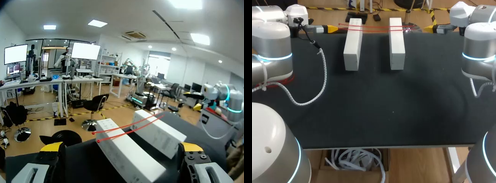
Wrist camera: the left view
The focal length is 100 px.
Looking at point (189, 66) and point (78, 39), the camera sits closer to point (189, 66).
Point (62, 27) has a depth from the camera of 3.0 m.
Point (199, 73) lies at roughly 3.6 m from the camera.
In this photo, of point (133, 45) and point (183, 107), the more distant one is point (133, 45).
The distance separating point (134, 59) and point (183, 107) is roughly 3.8 m.
Looking through the camera, point (134, 59) is about 5.7 m away.
The distance separating point (199, 73) and point (62, 27) is roughly 6.5 m.
